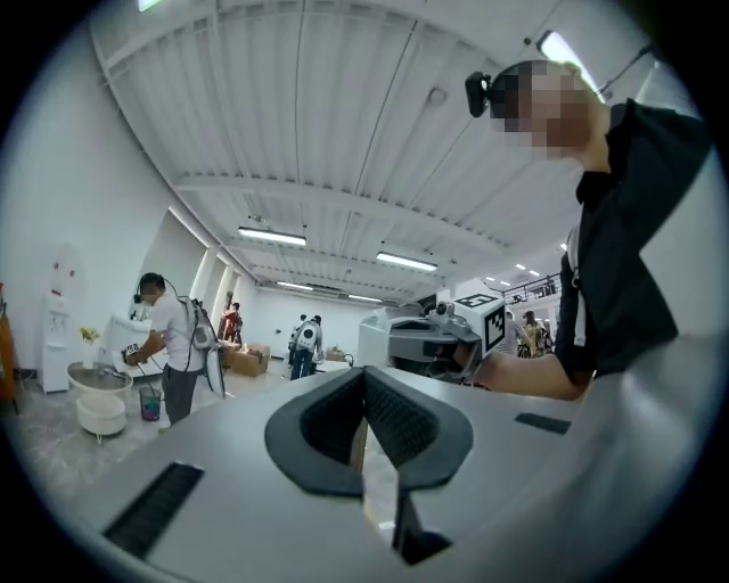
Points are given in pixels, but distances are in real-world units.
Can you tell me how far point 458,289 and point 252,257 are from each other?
548.8 centimetres

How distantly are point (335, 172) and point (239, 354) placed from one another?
4.098m

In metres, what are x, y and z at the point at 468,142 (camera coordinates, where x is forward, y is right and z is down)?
(1.179, 1.005, -1.352)

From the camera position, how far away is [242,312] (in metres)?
4.402

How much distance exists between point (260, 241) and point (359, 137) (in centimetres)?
318.5

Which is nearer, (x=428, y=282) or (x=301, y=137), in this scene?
(x=301, y=137)

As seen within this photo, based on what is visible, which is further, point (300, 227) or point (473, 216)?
point (300, 227)

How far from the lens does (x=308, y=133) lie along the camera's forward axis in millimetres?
1302

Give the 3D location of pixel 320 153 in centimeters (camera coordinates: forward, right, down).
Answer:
(152.1, -44.4, -140.4)

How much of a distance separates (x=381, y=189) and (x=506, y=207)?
174.6 cm

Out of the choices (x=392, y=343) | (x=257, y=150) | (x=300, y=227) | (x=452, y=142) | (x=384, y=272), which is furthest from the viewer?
(x=384, y=272)

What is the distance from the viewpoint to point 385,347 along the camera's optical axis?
0.150m

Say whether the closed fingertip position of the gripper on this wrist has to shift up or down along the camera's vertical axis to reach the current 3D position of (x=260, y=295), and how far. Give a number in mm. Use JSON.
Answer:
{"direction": "down", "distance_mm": 257}

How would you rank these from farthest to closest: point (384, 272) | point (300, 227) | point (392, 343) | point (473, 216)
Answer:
point (384, 272) → point (300, 227) → point (473, 216) → point (392, 343)

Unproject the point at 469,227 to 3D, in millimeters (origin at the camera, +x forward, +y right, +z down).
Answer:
(2356, 1687, -916)

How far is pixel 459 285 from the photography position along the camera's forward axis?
3.960 metres

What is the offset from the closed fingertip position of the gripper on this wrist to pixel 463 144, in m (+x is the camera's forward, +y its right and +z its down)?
(1.097, 0.948, -1.400)

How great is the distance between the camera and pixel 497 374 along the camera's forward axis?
0.585ft

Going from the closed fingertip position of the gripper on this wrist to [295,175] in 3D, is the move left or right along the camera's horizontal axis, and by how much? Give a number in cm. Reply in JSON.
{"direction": "left", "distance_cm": 83.2}

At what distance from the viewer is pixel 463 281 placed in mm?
3758

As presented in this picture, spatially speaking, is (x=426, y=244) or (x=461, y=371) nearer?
(x=461, y=371)

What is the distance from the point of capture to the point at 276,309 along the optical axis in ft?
15.448

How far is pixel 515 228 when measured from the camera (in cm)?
211.7

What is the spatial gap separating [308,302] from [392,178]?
13.579ft

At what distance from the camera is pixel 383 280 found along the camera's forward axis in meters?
4.957

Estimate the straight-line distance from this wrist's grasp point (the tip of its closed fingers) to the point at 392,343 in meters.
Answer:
0.071

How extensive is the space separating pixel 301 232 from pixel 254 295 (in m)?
2.938
